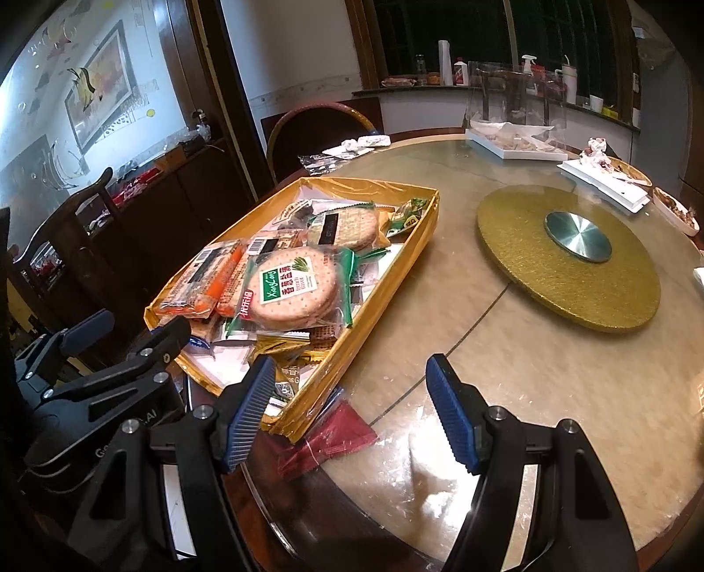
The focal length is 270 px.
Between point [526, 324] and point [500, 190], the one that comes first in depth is point [526, 324].
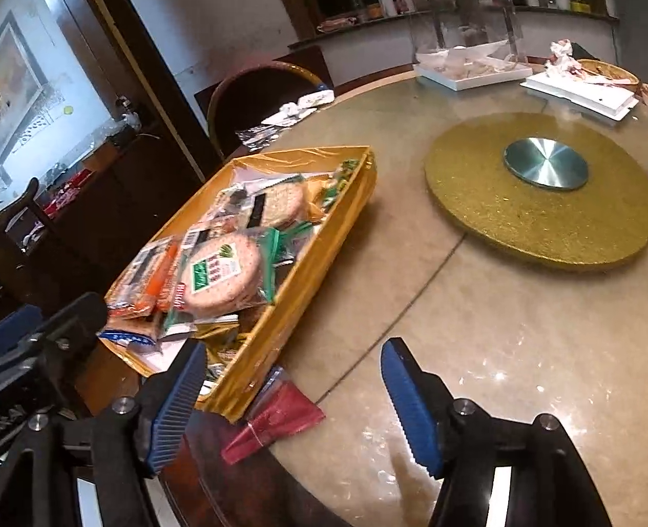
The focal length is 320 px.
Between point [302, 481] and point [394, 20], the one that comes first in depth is point [302, 481].
